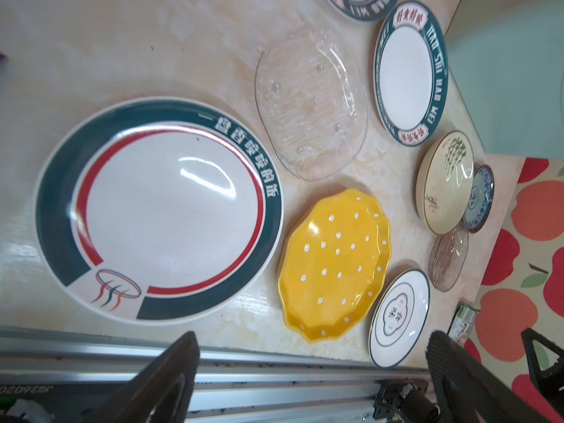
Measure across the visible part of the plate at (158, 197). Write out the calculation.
Physical size ≈ 17.4 cm
Opposite edges: (149, 98), (168, 322)
Apparent size = √((168 - 149)² + (322 - 98)²) = 225 px
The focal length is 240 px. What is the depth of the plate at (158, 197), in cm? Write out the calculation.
Distance from the camera = focal length · physical size / apparent size = 240 · 17.4 / 225 = 18.6 cm
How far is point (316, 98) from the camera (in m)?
0.276
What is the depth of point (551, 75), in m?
0.335
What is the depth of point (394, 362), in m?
0.452
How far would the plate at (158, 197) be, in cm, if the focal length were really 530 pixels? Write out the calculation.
Distance from the camera = focal length · physical size / apparent size = 530 · 17.4 / 225 = 41.0 cm
